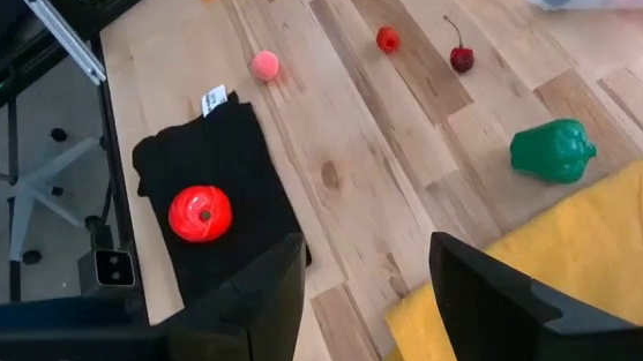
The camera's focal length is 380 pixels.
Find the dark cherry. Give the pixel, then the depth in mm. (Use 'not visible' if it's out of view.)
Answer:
x=461, y=58, 345 mm
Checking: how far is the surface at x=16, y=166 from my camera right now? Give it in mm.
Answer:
2018 mm
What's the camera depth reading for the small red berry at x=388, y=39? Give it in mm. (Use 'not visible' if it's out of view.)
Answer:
384 mm
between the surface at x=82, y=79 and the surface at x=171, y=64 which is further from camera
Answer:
the surface at x=82, y=79
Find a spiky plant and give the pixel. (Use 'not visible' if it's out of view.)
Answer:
not visible
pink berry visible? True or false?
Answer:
true
